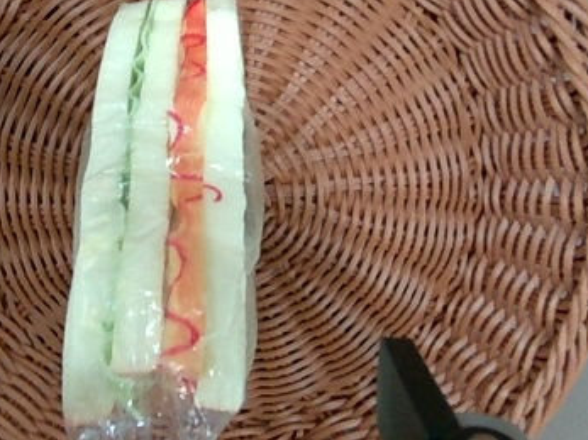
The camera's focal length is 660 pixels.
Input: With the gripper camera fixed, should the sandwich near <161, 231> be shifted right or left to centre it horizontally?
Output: Right.
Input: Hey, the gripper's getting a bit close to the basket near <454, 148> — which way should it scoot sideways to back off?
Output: Left.
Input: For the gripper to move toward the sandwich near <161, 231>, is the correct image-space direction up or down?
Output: Up.
